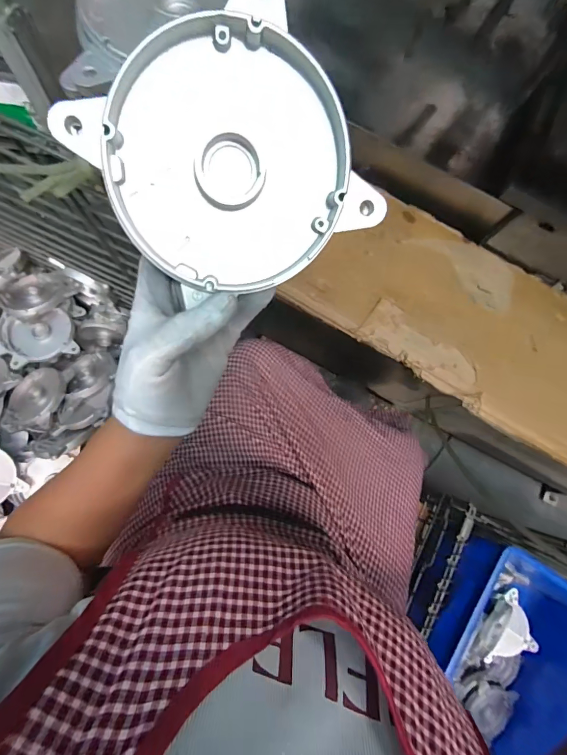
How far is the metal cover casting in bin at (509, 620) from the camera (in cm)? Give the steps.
Edge pixels: (511, 588), (511, 657)
Physical span ≈ 19.2 cm
Apparent span = 657 - 588 = 69 px
Focal length ≈ 370 px
Depth = focal length × physical span / apparent span = 370 × 19.2 / 69 = 103.0 cm
